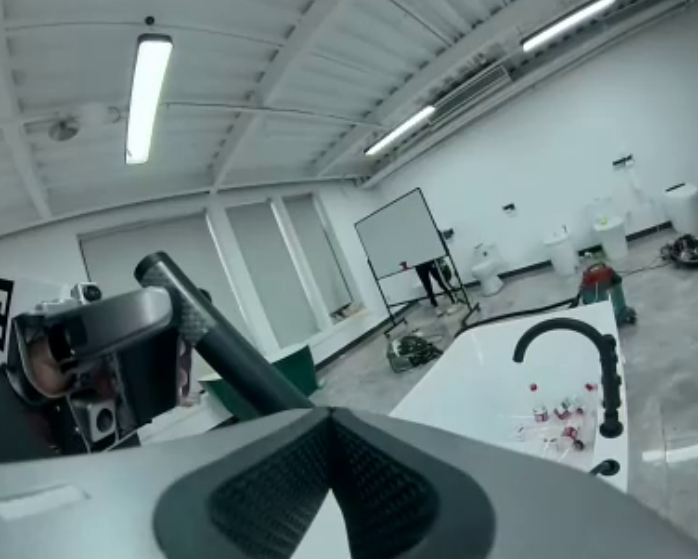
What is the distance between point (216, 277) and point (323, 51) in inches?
115.12

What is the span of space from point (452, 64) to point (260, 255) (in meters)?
3.50

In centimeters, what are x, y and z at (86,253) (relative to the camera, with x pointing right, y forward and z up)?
(-305.9, 252.2, 28.1)

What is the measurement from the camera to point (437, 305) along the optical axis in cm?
422.9

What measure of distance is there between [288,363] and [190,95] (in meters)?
2.84

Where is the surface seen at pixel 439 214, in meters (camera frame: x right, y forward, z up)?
(1.632, 4.874, 1.169)

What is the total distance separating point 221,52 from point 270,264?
2814mm

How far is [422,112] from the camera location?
10.549 ft

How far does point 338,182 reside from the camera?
16.893 feet

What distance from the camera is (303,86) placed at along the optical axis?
2.48 m

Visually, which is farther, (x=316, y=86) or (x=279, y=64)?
(x=316, y=86)

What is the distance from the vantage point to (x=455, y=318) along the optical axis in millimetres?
3635

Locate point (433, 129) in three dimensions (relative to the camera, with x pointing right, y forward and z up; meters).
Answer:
(1.360, 4.045, 2.387)

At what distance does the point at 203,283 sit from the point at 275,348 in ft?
4.29

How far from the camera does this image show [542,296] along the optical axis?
302.5 cm

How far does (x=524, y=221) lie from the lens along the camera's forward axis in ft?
13.01

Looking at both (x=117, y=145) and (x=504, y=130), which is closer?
(x=117, y=145)

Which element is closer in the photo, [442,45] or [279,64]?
[279,64]

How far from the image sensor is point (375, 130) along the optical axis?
368.0 centimetres

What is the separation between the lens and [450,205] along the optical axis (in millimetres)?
4678

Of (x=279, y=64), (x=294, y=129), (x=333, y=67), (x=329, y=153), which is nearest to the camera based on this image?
(x=279, y=64)

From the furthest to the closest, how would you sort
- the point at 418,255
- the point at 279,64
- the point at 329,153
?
the point at 329,153 → the point at 418,255 → the point at 279,64

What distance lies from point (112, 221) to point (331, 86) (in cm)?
299.4
